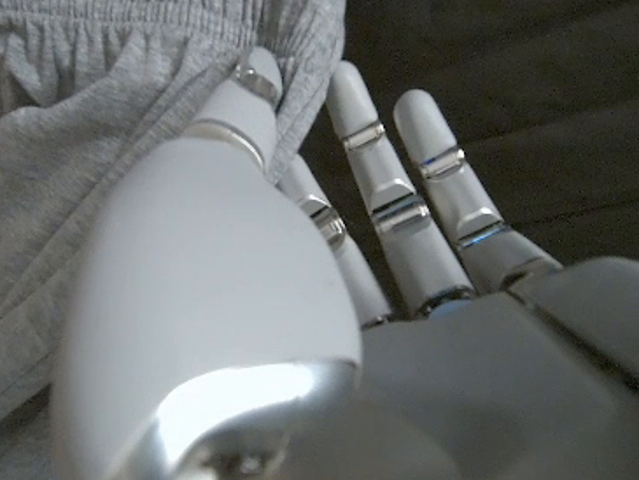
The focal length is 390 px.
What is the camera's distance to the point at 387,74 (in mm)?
469

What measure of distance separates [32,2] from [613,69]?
0.492 m

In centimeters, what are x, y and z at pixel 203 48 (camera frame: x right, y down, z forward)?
(-4.0, -6.1, 12.8)

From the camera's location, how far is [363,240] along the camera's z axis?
55.3 cm

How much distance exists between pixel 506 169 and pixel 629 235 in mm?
154

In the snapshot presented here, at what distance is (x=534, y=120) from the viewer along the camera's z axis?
0.457 metres

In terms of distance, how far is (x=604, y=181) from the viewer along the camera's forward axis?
0.467m

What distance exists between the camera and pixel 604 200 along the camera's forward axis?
0.480 meters

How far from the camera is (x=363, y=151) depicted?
137 millimetres

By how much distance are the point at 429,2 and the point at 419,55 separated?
47 mm

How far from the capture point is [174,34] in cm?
12.8

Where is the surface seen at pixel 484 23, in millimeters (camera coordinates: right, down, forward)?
(165, -206, 427)

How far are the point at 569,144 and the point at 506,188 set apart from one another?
70 mm

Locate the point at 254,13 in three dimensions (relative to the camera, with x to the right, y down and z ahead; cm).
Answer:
(-2.3, -7.1, 12.9)

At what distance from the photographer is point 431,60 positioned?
1.483 feet

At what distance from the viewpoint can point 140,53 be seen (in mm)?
128

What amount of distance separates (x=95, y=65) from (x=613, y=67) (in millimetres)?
475

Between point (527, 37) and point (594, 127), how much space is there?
11.0 cm
